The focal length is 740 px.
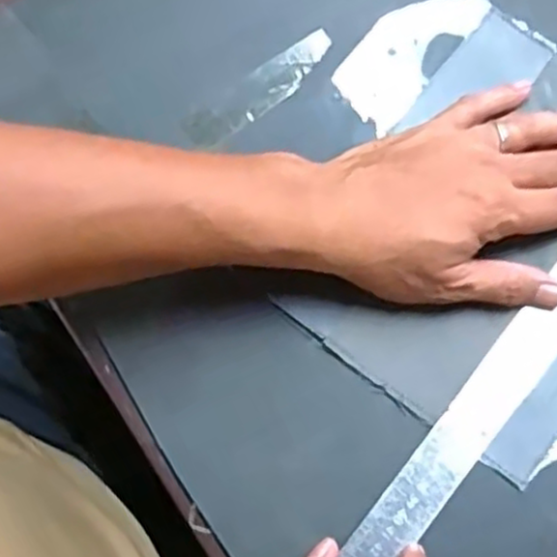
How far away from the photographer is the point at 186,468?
38.7 cm

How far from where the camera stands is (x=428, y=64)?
0.44m

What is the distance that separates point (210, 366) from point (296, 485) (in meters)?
0.08

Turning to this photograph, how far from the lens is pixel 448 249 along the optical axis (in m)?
0.36

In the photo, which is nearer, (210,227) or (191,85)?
(210,227)

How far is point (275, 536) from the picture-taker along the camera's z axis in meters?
0.37

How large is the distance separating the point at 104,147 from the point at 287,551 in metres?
0.21

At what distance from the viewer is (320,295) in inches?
15.80

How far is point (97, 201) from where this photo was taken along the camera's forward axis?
34.0 cm

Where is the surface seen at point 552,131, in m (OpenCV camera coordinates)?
(0.148, -0.079, 0.394)

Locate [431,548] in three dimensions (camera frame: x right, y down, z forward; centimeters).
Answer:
(7.6, 13.5, 35.1)

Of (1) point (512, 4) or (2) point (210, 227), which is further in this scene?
(1) point (512, 4)

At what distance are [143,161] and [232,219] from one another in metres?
0.05

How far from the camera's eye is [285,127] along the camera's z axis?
0.44 m

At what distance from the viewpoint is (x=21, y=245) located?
337 mm

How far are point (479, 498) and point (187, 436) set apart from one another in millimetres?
156

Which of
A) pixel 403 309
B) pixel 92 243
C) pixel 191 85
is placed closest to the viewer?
pixel 92 243

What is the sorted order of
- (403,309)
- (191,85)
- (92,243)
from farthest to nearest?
(191,85)
(403,309)
(92,243)

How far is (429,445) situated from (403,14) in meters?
0.26

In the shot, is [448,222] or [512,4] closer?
[448,222]

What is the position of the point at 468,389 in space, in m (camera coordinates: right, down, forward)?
(0.099, 0.058, 0.374)

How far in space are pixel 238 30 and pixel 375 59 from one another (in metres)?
0.08

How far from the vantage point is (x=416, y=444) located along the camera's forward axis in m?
0.37
